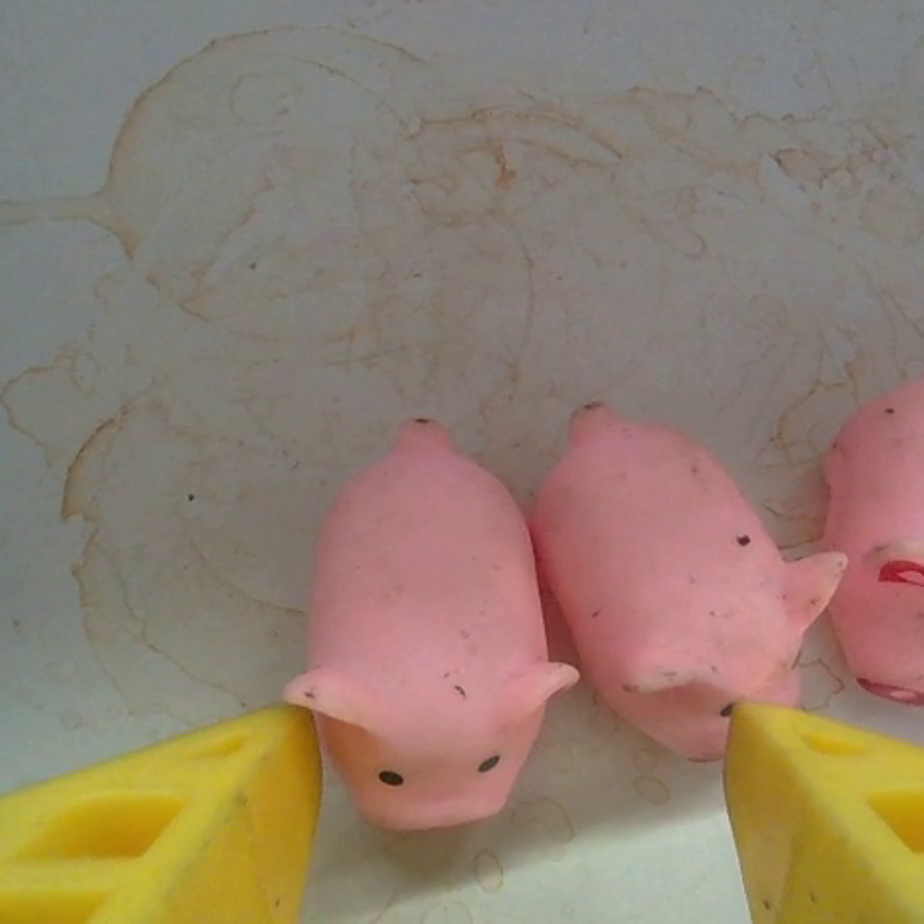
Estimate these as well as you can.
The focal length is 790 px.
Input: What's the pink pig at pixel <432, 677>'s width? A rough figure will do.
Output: Somewhere near 4 cm.
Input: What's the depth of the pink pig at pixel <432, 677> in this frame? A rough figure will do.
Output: Depth: 9 cm.
